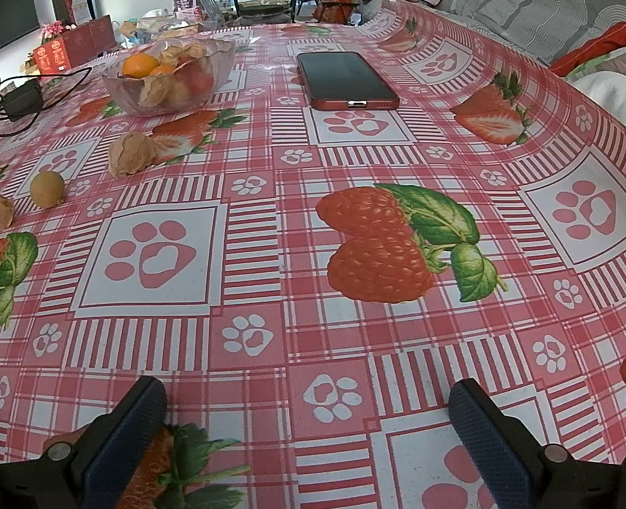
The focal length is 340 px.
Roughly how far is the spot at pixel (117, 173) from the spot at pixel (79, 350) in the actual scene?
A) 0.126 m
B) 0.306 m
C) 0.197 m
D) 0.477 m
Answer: A) 0.126 m
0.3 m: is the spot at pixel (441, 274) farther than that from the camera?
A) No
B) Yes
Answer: A) No
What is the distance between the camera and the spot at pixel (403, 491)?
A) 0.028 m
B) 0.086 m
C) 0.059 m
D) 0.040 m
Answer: B) 0.086 m
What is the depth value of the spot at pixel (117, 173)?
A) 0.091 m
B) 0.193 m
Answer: B) 0.193 m
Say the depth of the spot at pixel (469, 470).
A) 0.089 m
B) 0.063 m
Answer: A) 0.089 m
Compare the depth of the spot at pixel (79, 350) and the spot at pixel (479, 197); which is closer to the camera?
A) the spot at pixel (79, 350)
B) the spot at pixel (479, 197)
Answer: A) the spot at pixel (79, 350)
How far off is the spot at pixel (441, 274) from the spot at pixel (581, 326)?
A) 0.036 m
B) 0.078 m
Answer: B) 0.078 m
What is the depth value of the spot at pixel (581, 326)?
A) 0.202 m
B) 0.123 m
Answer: B) 0.123 m
